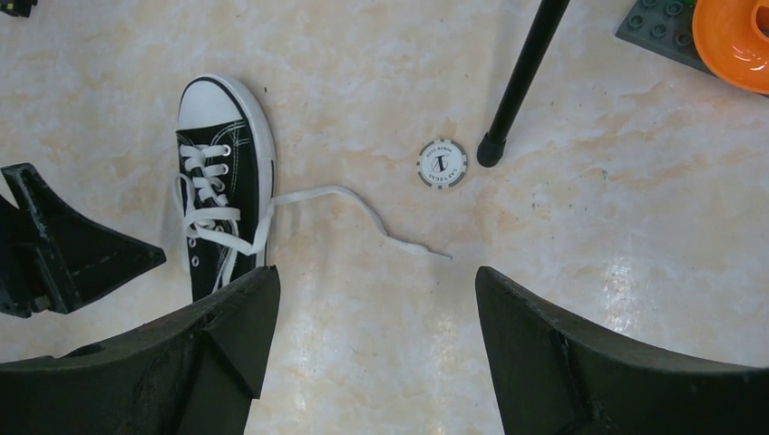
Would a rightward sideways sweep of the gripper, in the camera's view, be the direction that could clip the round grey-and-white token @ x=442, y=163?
yes
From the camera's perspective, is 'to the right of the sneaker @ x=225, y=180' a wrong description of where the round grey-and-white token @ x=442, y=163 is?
no
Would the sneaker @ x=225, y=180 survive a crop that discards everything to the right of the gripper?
yes
